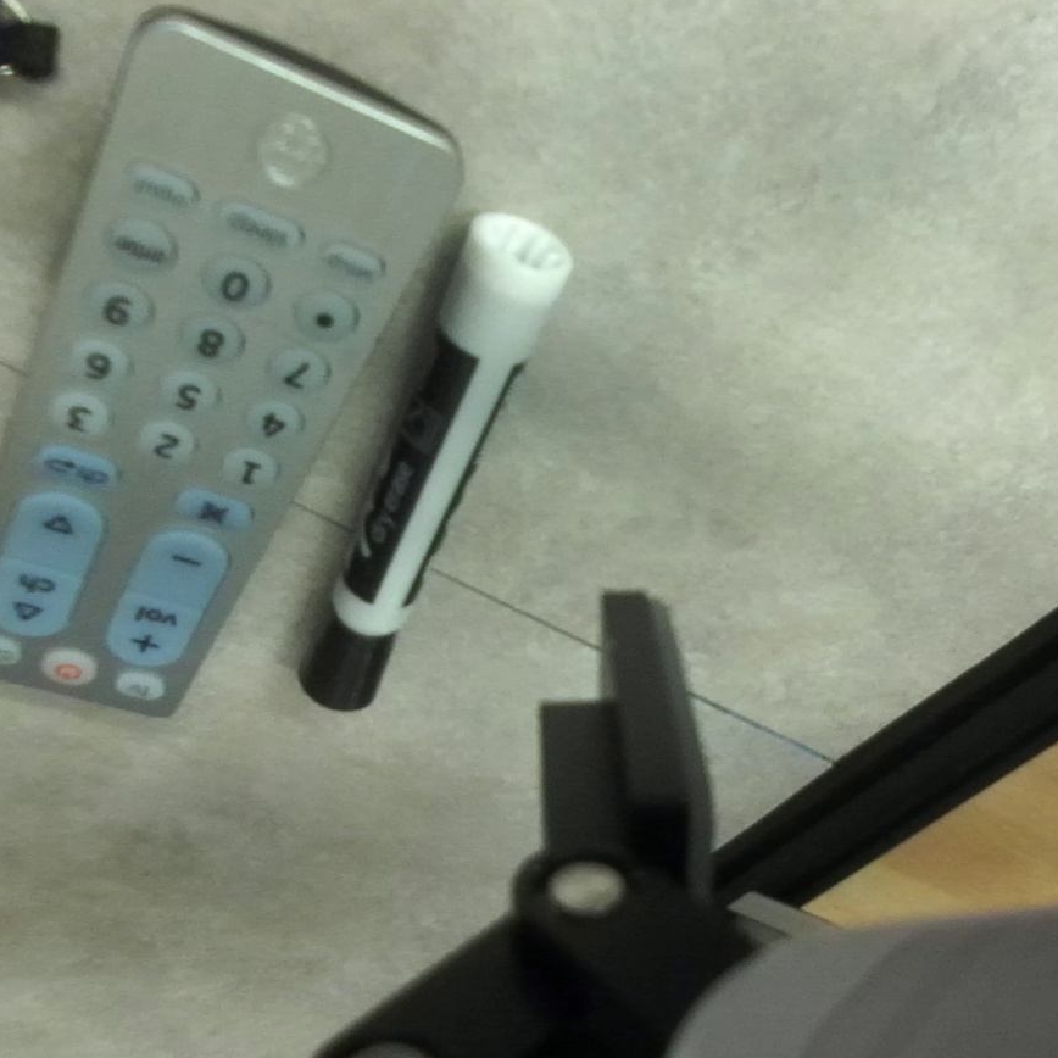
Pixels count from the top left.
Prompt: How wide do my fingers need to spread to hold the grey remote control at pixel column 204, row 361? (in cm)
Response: 4.8

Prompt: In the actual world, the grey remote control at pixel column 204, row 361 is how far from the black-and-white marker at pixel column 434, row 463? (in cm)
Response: 4.8

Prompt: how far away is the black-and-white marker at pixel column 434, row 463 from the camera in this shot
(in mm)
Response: 243

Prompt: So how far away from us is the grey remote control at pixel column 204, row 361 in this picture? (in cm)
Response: 21.3

